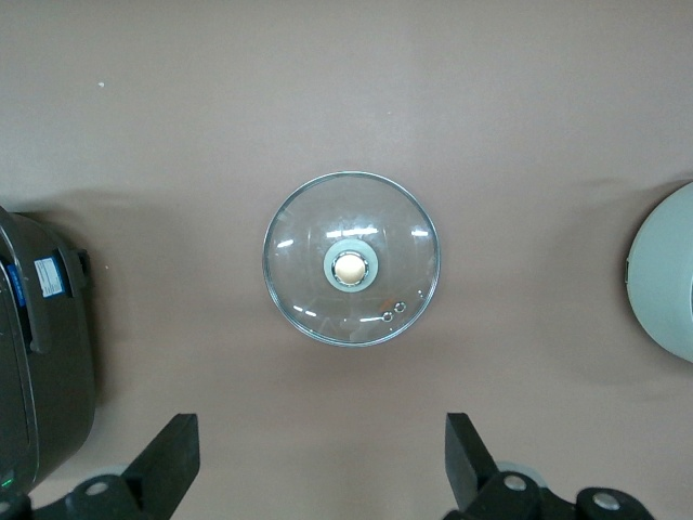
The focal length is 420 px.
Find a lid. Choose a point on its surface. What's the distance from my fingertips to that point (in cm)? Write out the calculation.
Where the fingertips would meet: at (323, 423), depth: about 16.4 cm
Lid: at (352, 257), depth: about 52.1 cm
Ahead = object depth - fingertip depth = 52.1 - 16.4 = 35.7 cm
Right of the fingertips: about 1.3 cm
Down from the fingertips: about -7.1 cm
Straight-line distance = sqrt(ahead^2 + right^2 + down^2) = sqrt(35.7^2 + 1.3^2 + (-7.1)^2) = 36.4 cm
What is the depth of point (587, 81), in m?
0.53
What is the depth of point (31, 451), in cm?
46.5
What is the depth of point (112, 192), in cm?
57.0
